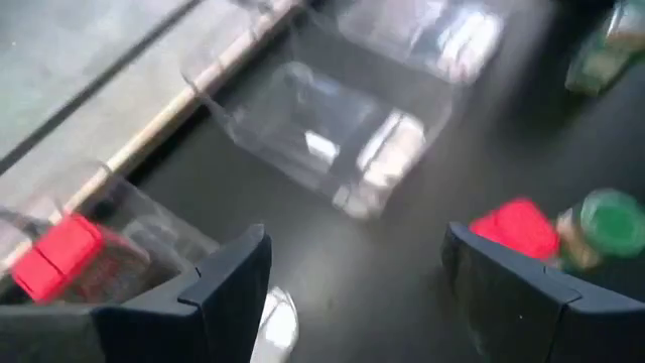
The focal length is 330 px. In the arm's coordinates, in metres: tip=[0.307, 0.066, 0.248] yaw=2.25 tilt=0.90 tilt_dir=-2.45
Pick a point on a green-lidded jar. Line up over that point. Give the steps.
Green-lidded jar: pixel (601, 226)
Going straight down, the gripper lands at: (342, 335)
Error right in the image ≈ 0.185 m
Error up in the image ≈ 0.055 m
Image right, in the arm's axes = (cos(yaw), sin(yaw)) = (cos(2.25), sin(2.25)) = (-0.628, 0.778)
Image up, in the arm's axes = (-sin(yaw), cos(yaw)) = (-0.778, -0.628)
Move = error right × image right + error up × image up = 0.185 × (-0.628, 0.778) + 0.055 × (-0.778, -0.628) = (-0.159, 0.109) m
Target = tip + move = (0.307, 0.066) + (-0.159, 0.109) = (0.148, 0.175) m
Length of the move = √((-0.159)² + 0.109²) = 0.193 m
Lined up before moving (within 0.02 m)? 0.193 ≥ 0.02, so no
